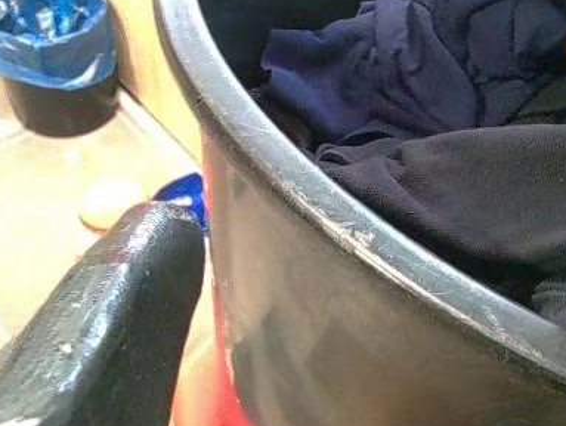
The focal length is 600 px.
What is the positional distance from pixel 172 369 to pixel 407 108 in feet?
0.69

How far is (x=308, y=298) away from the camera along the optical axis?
147 millimetres

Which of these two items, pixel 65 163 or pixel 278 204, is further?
pixel 65 163

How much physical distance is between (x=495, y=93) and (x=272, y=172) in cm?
18.7

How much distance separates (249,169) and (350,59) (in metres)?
0.16

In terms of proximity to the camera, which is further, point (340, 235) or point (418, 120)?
point (418, 120)

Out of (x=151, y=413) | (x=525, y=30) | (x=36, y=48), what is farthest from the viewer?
(x=36, y=48)

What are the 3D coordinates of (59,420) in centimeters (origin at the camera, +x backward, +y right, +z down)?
(-6.0, -2.1, 2.0)

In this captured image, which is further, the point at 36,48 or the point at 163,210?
the point at 36,48

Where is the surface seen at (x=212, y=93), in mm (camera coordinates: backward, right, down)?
(-147, -17, -29)

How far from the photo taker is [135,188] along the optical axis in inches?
37.57

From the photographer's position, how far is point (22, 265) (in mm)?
914

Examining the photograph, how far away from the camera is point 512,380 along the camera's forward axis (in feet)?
0.35

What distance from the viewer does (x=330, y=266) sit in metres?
0.13

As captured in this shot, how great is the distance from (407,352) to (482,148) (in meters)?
0.07

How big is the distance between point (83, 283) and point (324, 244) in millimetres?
60

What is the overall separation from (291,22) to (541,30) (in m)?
0.11

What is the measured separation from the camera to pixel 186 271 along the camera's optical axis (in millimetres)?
95

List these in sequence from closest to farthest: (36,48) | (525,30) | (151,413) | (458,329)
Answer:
(151,413) → (458,329) → (525,30) → (36,48)

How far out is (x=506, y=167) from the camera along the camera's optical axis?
15.9 centimetres

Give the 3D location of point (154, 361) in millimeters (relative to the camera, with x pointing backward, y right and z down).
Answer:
(-79, -16, 19)

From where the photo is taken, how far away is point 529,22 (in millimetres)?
245

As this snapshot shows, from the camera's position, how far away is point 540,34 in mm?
246
